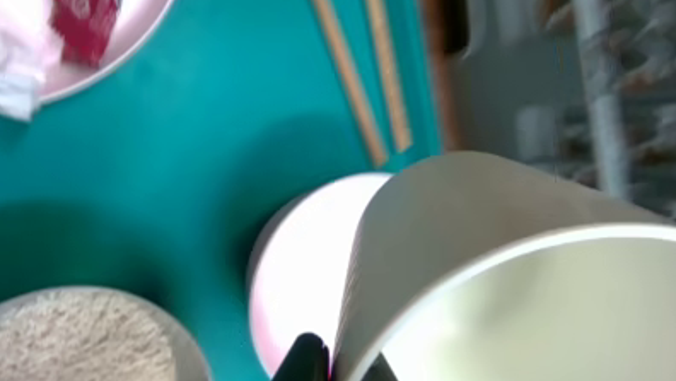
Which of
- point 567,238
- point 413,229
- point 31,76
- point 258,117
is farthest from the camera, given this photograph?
point 258,117

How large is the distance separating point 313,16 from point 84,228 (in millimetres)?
159

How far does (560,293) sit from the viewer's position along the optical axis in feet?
0.45

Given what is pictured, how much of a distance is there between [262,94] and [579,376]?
0.21 meters

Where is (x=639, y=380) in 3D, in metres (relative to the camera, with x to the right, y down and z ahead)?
(0.063, 0.039, 0.117)

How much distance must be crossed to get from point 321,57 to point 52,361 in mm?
200

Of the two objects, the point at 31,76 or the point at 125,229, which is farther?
the point at 125,229

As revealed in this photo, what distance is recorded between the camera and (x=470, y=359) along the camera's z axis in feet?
0.48

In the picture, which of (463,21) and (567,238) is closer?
(567,238)

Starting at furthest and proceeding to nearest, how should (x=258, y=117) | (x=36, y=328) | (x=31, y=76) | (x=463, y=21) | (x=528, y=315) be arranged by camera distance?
(x=463, y=21) > (x=258, y=117) > (x=36, y=328) > (x=31, y=76) > (x=528, y=315)

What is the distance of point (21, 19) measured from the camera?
239 millimetres

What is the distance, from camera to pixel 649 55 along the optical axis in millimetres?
394

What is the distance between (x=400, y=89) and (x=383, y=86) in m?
0.01

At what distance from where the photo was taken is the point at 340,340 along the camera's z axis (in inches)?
3.39

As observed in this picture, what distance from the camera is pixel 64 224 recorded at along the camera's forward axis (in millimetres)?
259

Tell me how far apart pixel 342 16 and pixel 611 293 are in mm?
223

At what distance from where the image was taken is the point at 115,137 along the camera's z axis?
0.866 ft

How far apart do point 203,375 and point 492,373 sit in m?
0.16

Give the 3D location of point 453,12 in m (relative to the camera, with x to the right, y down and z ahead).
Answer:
(0.069, -0.107, 0.328)

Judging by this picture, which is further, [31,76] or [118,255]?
[118,255]

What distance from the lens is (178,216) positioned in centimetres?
28.0

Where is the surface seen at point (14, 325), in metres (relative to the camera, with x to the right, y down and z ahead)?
(-0.145, 0.060, 0.249)

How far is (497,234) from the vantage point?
0.07 meters
